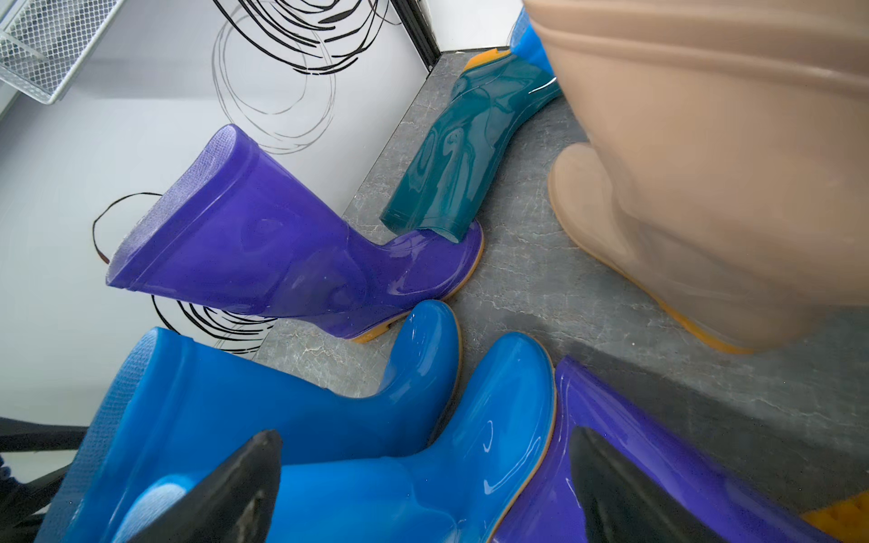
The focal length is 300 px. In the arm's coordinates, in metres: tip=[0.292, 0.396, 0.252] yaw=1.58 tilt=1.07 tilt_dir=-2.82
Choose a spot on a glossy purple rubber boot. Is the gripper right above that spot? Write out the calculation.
Glossy purple rubber boot: at (240, 244)
Spot straight below the gripper: (543, 453)
Offset right in the picture: about -0.181 m
Offset up in the picture: about 0.136 m
Picture right, in the arm's axes = (cos(yaw), sin(yaw)) = (cos(1.58), sin(1.58)) = (-0.009, 1.000)
Picture up, in the arm's axes = (-sin(yaw), cos(yaw)) = (-1.000, -0.009)
Move = offset right * picture right + offset up * picture up = -0.181 * (-0.009, 1.000) + 0.136 * (-1.000, -0.009) = (-0.134, -0.182) m
Target = tip + move = (0.292, 0.396) + (-0.134, -0.182) = (0.158, 0.214) m
Length of the move = sqrt((-0.134)^2 + (-0.182)^2) = 0.226 m
Lined up (within 0.02 m)? 0.226 >= 0.02, so no
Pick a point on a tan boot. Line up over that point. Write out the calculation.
Tan boot: at (713, 197)
Spot straight below the gripper: (543, 453)
Offset right in the picture: about 0.110 m
Offset up in the picture: about 0.084 m
Picture right, in the arm's axes = (cos(yaw), sin(yaw)) = (cos(1.58), sin(1.58)) = (-0.009, 1.000)
Picture up, in the arm's axes = (-sin(yaw), cos(yaw)) = (-1.000, -0.009)
Move = offset right * picture right + offset up * picture up = 0.110 * (-0.009, 1.000) + 0.084 * (-1.000, -0.009) = (-0.085, 0.109) m
Target = tip + move = (0.292, 0.396) + (-0.085, 0.109) = (0.207, 0.505) m
Length of the move = sqrt((-0.085)^2 + 0.109^2) = 0.138 m
Lined up already (within 0.02 m)? 0.138 >= 0.02, so no
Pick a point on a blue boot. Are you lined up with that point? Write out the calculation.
Blue boot: at (188, 402)
Spot straight below the gripper: (543, 453)
Offset right in the picture: about -0.133 m
Offset up in the picture: about 0.017 m
Picture right, in the arm's axes = (cos(yaw), sin(yaw)) = (cos(1.58), sin(1.58)) = (-0.009, 1.000)
Picture up, in the arm's axes = (-sin(yaw), cos(yaw)) = (-1.000, -0.009)
Move = offset right * picture right + offset up * picture up = -0.133 * (-0.009, 1.000) + 0.017 * (-1.000, -0.009) = (-0.016, -0.133) m
Target = tip + move = (0.292, 0.396) + (-0.016, -0.133) = (0.276, 0.263) m
Length of the move = sqrt((-0.016)^2 + (-0.133)^2) = 0.134 m
Lined up (within 0.02 m)? 0.134 >= 0.02, so no
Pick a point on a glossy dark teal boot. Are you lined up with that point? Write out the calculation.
Glossy dark teal boot: at (502, 89)
Spot straight below the gripper: (543, 453)
Offset right in the picture: about 0.025 m (measured parallel to the ground, though from here the point appears left of the landing spot)
Offset up in the picture: about 0.378 m
Picture right, in the arm's axes = (cos(yaw), sin(yaw)) = (cos(1.58), sin(1.58)) = (-0.009, 1.000)
Picture up, in the arm's axes = (-sin(yaw), cos(yaw)) = (-1.000, -0.009)
Move = offset right * picture right + offset up * picture up = 0.025 * (-0.009, 1.000) + 0.378 * (-1.000, -0.009) = (-0.378, 0.022) m
Target = tip + move = (0.292, 0.396) + (-0.378, 0.022) = (-0.086, 0.418) m
Length of the move = sqrt((-0.378)^2 + 0.022^2) = 0.379 m
Lined up (within 0.02 m)? 0.379 >= 0.02, so no
